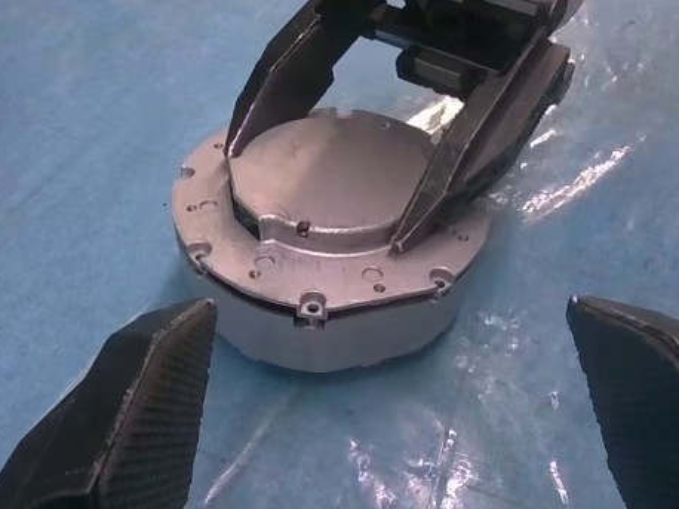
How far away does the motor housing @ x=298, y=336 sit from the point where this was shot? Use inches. Looks like 6.0 inches.
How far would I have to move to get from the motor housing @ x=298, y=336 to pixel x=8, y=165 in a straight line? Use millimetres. 160 millimetres or so.
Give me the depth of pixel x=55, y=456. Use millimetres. It's roughly 61 millimetres from the lens.
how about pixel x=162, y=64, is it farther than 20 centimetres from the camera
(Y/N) Y
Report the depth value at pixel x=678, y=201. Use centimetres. 23.2 centimetres or so.
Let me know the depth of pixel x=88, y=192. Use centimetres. The depth is 22.5 centimetres.
